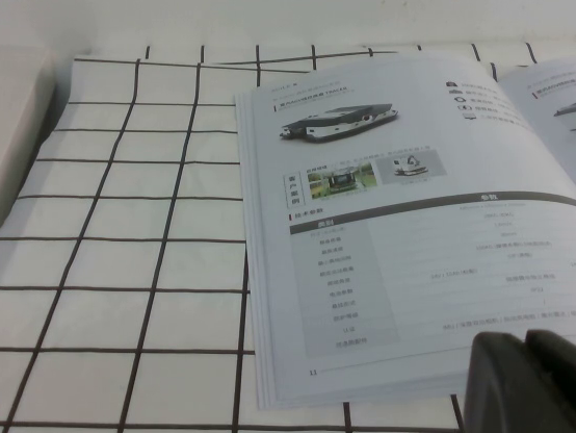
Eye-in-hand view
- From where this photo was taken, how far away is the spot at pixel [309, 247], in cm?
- About 37.3 centimetres
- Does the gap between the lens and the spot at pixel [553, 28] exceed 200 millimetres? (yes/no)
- Yes
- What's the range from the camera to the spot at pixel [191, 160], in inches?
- About 17.7 inches
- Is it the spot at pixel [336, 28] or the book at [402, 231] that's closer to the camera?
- The book at [402, 231]
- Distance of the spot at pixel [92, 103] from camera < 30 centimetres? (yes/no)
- No
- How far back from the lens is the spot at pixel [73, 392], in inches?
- About 11.8 inches
